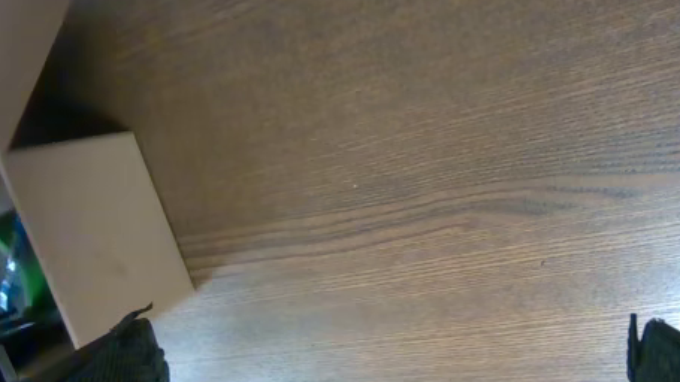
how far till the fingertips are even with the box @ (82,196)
roughly 8.1 inches
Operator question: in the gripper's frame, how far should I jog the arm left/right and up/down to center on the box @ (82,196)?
left: 8.2 inches; down: 3.0 inches
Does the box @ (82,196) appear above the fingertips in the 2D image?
yes
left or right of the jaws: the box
left
